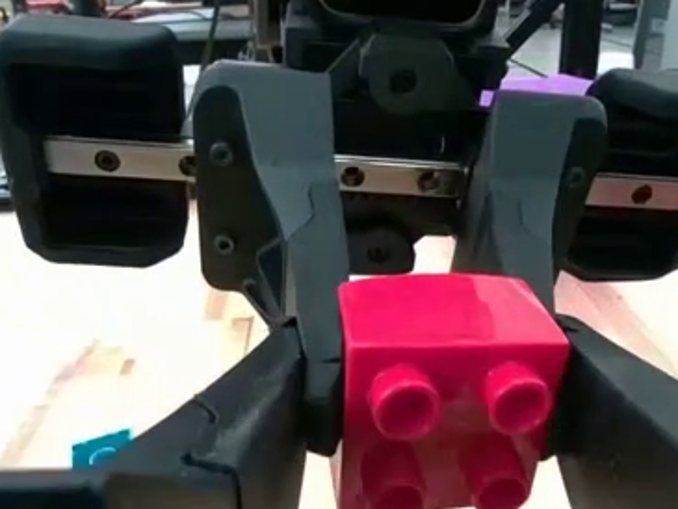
What's the 3D distance the point at x=130, y=184 to the point at x=500, y=389, in cm?
Answer: approx. 11.7 centimeters
depth from camera for the point at x=49, y=164
Report lengths in cm.
Answer: approx. 14.8 centimeters
depth of the point at x=82, y=210
Report lengths in cm.
Answer: approx. 16.2 centimeters
How much further from the lens than the point at x=255, y=381 is the point at x=132, y=78, in cm?
Answer: approx. 5.9 centimeters
How far from the point at x=82, y=210 is the point at x=255, y=381, in cm?
Answer: approx. 10.2 centimeters
Between the point at x=132, y=78 and the point at x=49, y=164, what's the distance, in cm?
Answer: approx. 3.0 centimeters
Tell me how far into the scene the point at x=500, y=389 sits, measured from the camera. Report lengths in cm.
Answer: approx. 8.2 centimeters
